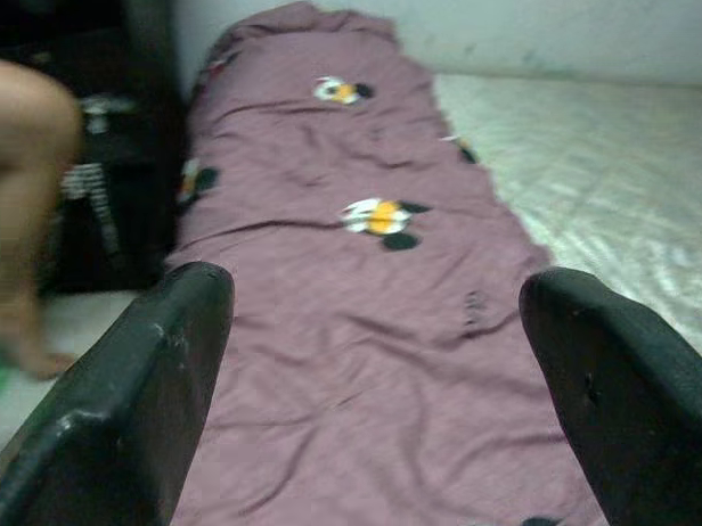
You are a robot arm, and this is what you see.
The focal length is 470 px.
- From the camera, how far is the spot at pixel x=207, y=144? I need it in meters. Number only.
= 0.83
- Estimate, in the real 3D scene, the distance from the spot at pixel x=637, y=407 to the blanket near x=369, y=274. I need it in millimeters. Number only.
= 513
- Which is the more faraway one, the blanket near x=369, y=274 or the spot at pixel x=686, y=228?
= spot at pixel x=686, y=228
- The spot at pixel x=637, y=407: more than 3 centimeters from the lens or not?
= yep
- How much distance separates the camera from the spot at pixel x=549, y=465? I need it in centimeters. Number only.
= 40
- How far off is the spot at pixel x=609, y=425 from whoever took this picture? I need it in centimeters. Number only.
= 7
